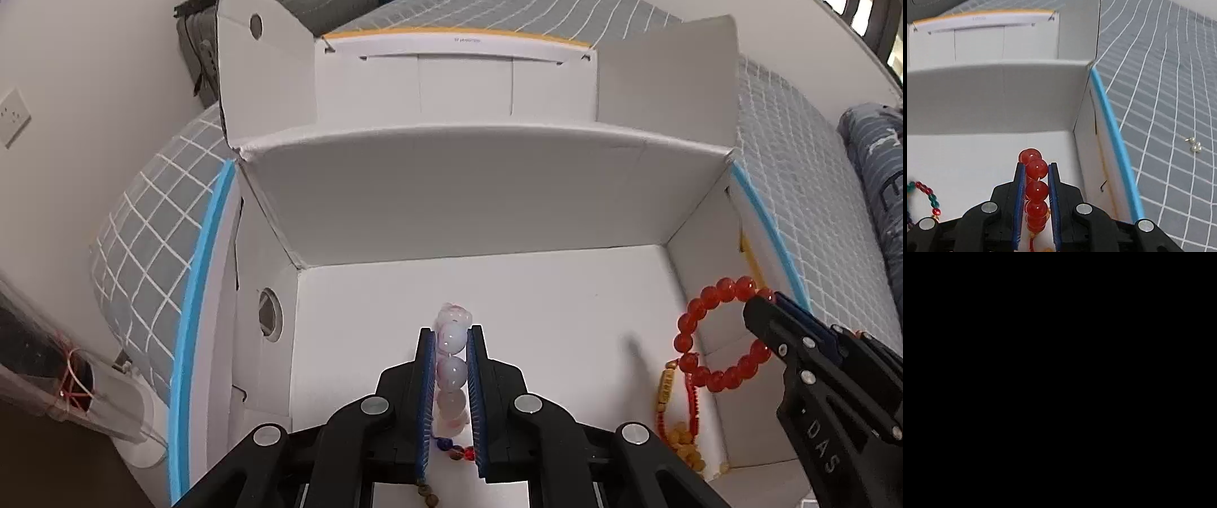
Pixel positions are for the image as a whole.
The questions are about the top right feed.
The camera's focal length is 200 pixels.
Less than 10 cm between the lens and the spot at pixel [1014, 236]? yep
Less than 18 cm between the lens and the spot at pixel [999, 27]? nope
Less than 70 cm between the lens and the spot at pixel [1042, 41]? yep
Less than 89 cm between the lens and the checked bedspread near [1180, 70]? yep
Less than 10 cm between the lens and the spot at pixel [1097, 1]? nope
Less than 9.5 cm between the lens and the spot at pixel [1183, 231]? nope
